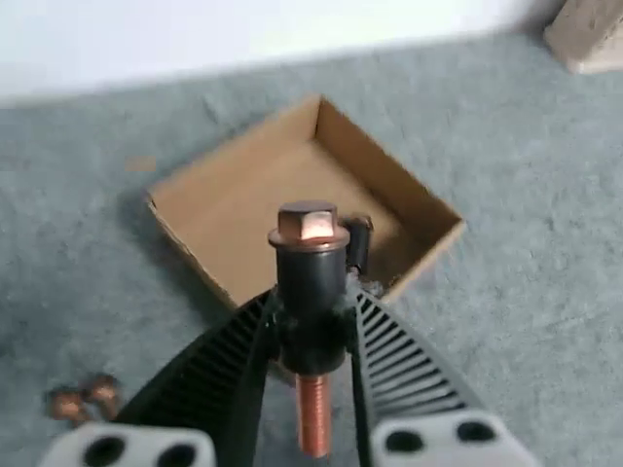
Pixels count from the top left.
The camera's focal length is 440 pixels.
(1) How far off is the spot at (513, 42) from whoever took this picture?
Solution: 48.3 cm
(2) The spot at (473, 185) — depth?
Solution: 38.6 cm
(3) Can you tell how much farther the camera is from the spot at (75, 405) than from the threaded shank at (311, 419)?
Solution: 13.3 cm
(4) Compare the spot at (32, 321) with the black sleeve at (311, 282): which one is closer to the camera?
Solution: the black sleeve at (311, 282)
